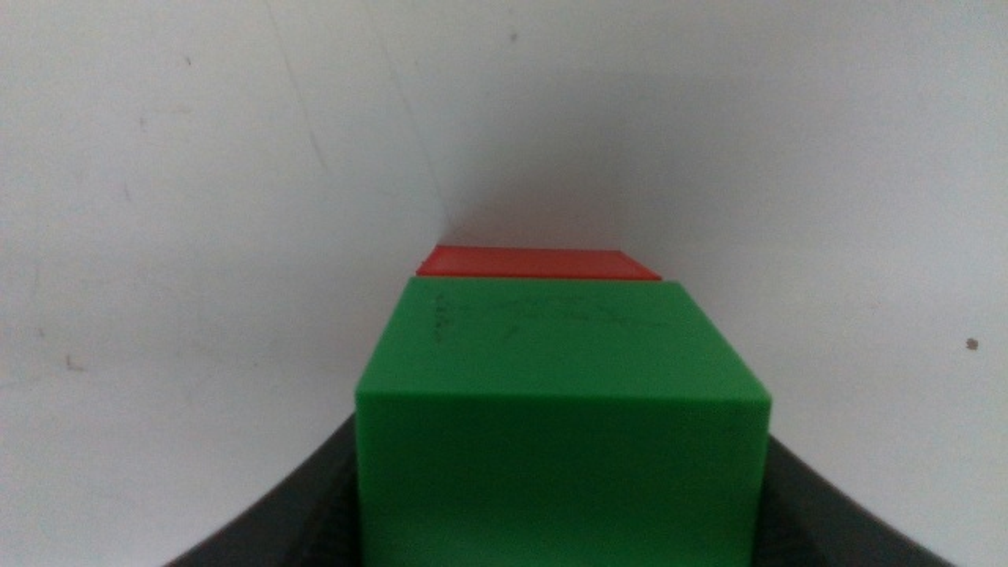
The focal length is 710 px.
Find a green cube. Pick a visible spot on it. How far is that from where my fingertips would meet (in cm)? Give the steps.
Where the fingertips would meet: pixel (544, 472), depth: about 11.9 cm
Green cube: pixel (564, 402), depth: about 8.8 cm
Ahead = object depth - fingertip depth = 8.8 - 11.9 = -3.1 cm
Right of the fingertips: about 0.1 cm
Down from the fingertips: about -1.7 cm
Total distance = sqrt(ahead^2 + right^2 + down^2) = sqrt((-3.1)^2 + 0.1^2 + (-1.7)^2) = 3.5 cm
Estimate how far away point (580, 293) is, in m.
0.131
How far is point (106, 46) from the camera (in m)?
0.175
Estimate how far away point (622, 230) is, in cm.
18.8
